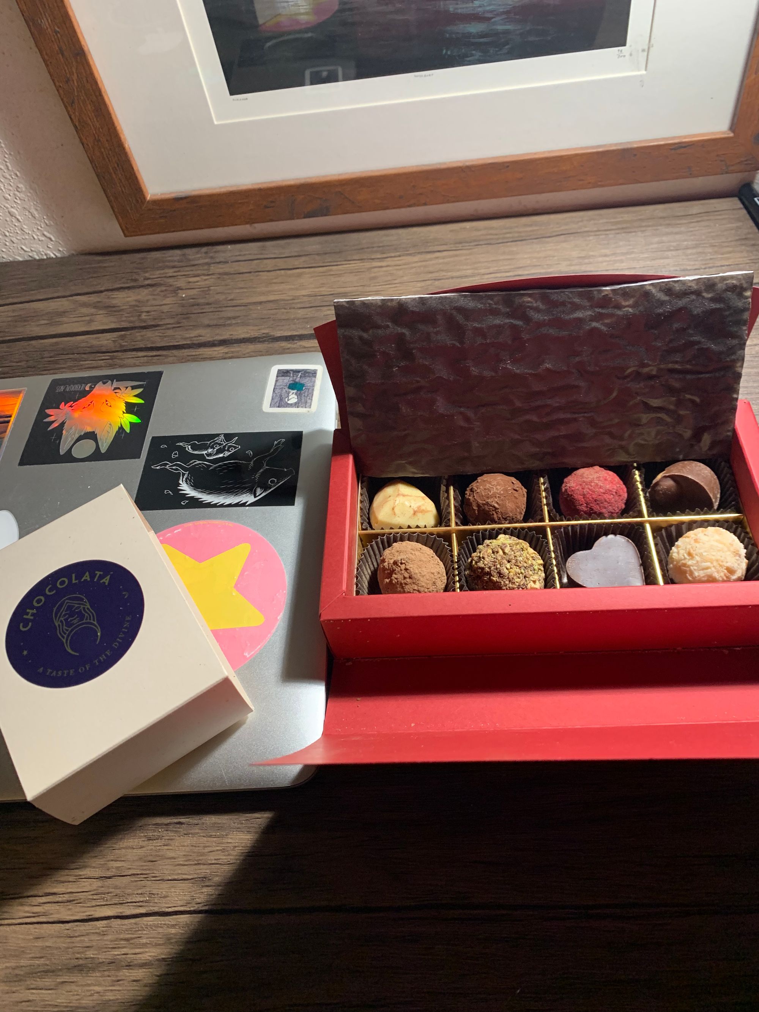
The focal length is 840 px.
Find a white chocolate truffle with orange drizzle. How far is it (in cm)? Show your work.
Pixel: (402, 508)
Opposite edges: (372, 506), (436, 511)
Size in the image = sqrt((436 - 372)^2 + (511 - 506)^2) = 64 px
Physical size ≈ 2.7 cm
Distance = focal length * physical size / size in the image = 840 * 2.7 / 64 = 35.4 cm
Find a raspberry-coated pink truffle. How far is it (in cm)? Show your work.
Pixel: (592, 494)
Opposite edges: (559, 497), (627, 492)
Size in the image = sqrt((627 - 559)^2 + (497 - 492)^2) = 68 px
Physical size ≈ 2.8 cm
Distance = focal length * physical size / size in the image = 840 * 2.8 / 68 = 34.6 cm
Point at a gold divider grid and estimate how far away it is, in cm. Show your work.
Pixel: (542, 527)
Opposite edges: (356, 539), (745, 518)
Size in the image = sqrt((745 - 356)^2 + (539 - 518)^2) = 390 px
Physical size ≈ 15.6 cm
Distance = focal length * physical size / size in the image = 840 * 15.6 / 390 = 33.6 cm
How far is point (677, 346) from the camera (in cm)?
31.6
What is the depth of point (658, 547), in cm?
34.0
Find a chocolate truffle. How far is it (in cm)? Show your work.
Pixel: (607, 564)
Opposite edges: (567, 569), (640, 561)
Size in the image = sqrt((640 - 567)^2 + (569 - 561)^2) = 73 px
Physical size ≈ 2.9 cm
Distance = focal length * physical size / size in the image = 840 * 2.9 / 73 = 33.4 cm
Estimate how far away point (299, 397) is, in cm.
42.8
